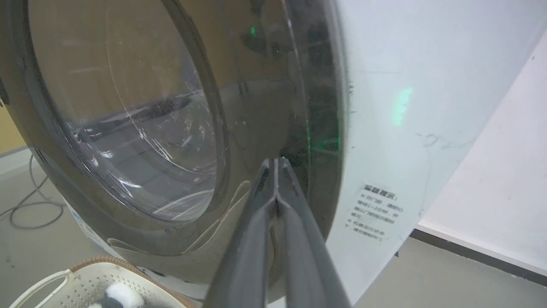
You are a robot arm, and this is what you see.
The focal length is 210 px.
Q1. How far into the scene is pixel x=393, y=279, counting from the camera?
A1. ~0.616 m

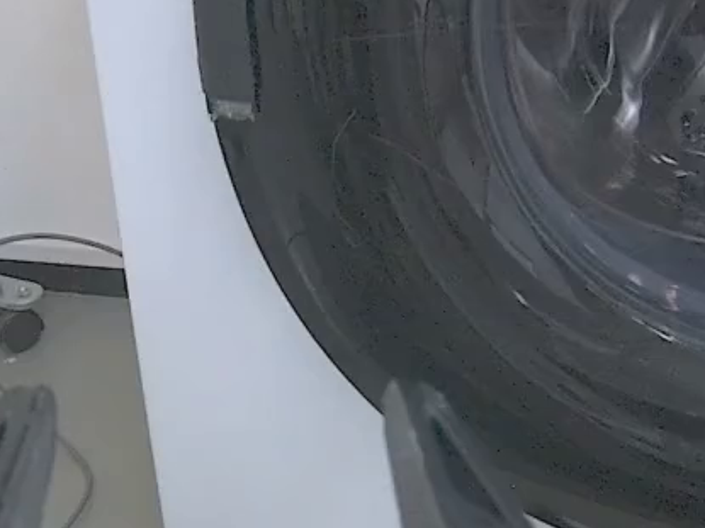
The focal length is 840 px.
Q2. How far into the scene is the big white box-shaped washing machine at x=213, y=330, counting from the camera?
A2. ~0.410 m

